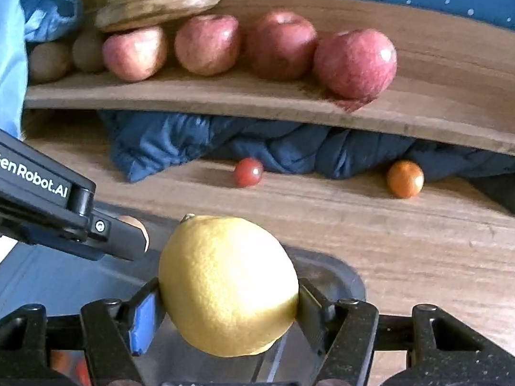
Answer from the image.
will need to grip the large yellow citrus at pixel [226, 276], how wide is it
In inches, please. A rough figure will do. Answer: Roughly 2 inches.
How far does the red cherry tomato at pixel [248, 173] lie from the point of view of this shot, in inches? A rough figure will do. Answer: I'd say 12 inches.
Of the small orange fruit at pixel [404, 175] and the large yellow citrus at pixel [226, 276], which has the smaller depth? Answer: Pretty sure it's the large yellow citrus.
